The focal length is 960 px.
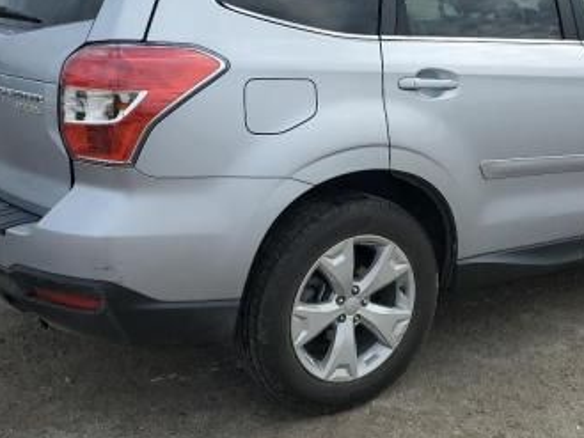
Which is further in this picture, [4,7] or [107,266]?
[4,7]

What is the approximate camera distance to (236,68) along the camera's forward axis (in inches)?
113

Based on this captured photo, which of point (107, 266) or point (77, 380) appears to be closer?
point (107, 266)

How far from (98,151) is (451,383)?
1638 millimetres

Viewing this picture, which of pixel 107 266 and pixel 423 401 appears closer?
pixel 107 266

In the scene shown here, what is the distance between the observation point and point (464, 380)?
12.0 ft

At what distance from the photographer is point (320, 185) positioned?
3106 millimetres

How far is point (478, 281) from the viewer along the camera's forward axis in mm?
3616

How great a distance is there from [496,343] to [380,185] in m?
1.07

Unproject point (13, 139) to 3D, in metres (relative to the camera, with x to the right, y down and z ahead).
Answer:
(-0.89, -0.26, 3.16)

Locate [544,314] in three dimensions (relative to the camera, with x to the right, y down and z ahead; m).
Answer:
(1.14, 0.44, 4.29)

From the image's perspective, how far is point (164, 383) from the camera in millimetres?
3693

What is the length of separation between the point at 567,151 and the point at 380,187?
2.75 feet

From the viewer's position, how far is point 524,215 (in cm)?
363

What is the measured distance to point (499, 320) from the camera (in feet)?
13.9

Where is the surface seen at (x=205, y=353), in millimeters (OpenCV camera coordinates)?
(-343, 537, 3934)

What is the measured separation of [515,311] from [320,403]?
139 centimetres

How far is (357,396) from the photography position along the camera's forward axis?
339 cm

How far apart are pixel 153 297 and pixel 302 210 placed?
0.55 metres

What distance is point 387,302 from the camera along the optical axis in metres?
3.40

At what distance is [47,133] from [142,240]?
0.46 metres
